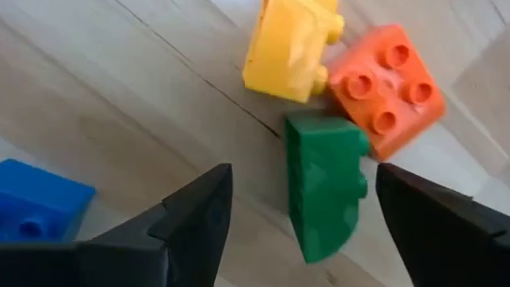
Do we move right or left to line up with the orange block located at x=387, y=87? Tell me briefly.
Right.
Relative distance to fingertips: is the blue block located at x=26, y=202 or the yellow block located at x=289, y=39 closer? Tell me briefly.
Should be the yellow block.
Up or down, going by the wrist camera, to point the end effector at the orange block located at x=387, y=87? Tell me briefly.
Needs to go up.
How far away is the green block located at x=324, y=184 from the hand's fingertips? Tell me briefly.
About 0.4 in.
